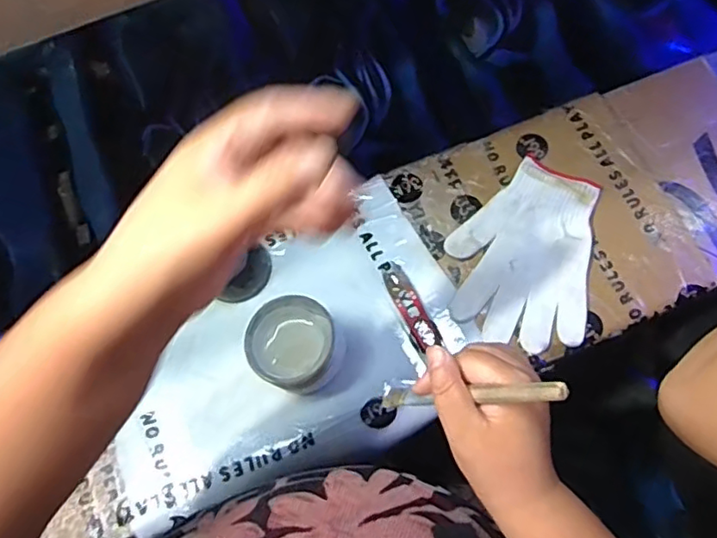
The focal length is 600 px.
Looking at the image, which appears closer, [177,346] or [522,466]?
[522,466]

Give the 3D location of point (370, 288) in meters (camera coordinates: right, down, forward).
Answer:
(0.013, 0.020, 0.603)

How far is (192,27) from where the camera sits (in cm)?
79.9

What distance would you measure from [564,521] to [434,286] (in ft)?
0.922

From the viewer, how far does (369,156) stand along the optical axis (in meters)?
0.681

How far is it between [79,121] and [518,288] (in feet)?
1.957

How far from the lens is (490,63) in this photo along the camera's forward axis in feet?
2.262

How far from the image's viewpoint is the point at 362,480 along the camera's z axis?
1.435 feet

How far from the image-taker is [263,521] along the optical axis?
0.406 metres

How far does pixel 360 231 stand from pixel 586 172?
247 mm

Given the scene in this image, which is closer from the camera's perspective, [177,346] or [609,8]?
[177,346]

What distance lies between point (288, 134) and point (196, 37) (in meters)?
0.561

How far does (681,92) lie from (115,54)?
68.0 centimetres

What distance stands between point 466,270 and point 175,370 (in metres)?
0.301

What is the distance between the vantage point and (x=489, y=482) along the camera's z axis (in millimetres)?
368

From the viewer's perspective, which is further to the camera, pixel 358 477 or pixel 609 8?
pixel 609 8

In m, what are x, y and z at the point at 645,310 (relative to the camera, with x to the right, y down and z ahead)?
(0.282, 0.041, 0.559)

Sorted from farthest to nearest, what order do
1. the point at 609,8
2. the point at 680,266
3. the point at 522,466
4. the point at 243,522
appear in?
the point at 609,8, the point at 680,266, the point at 243,522, the point at 522,466

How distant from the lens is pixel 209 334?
2.020 feet

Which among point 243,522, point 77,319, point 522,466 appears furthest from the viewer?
point 243,522

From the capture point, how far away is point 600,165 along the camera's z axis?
61.5 cm

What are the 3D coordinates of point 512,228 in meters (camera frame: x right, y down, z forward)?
(0.157, -0.041, 0.596)

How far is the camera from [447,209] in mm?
621
